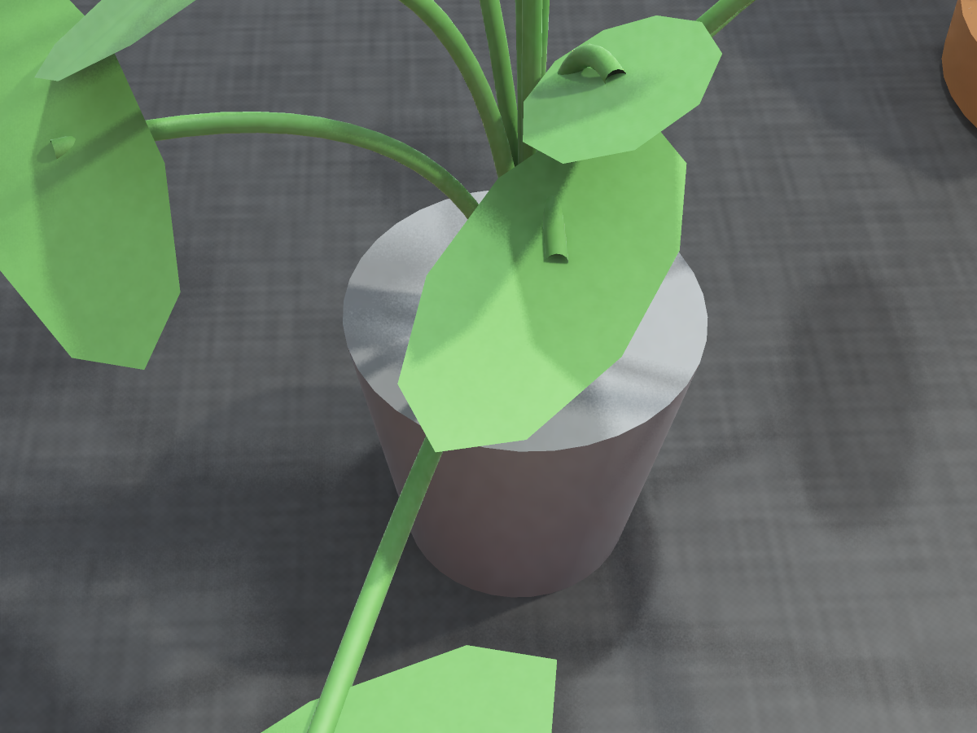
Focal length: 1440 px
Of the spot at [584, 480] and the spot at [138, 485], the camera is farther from the spot at [138, 485].
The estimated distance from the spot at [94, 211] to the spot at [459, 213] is 5.2 in.
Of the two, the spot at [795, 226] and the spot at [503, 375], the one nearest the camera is the spot at [503, 375].
